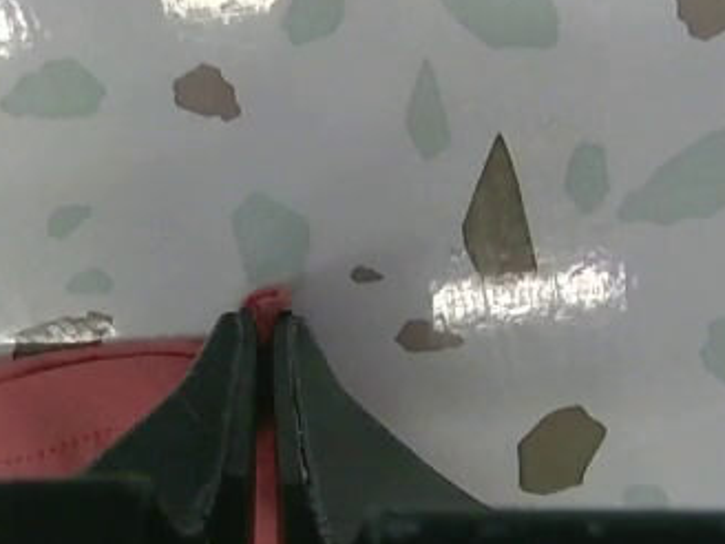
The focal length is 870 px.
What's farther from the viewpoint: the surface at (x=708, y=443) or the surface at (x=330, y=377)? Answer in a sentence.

Looking at the surface at (x=708, y=443) and the surface at (x=330, y=377), the one further back is the surface at (x=708, y=443).

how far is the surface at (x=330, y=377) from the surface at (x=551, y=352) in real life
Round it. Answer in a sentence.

The estimated distance from the surface at (x=330, y=377) to the surface at (x=551, y=352) is 6 centimetres.

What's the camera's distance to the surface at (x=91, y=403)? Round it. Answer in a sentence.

Along the camera's viewing axis, the surface at (x=91, y=403) is 15 centimetres out.

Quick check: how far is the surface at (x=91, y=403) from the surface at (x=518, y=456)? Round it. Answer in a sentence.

The direct distance between the surface at (x=91, y=403) and the surface at (x=518, y=456) works out to 8 centimetres.

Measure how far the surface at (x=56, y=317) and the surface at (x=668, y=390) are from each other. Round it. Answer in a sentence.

The straight-line distance between the surface at (x=56, y=317) and the surface at (x=668, y=390) is 11 centimetres.

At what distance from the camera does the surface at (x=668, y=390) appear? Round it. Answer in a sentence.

The distance between the lens and the surface at (x=668, y=390) is 16 centimetres.

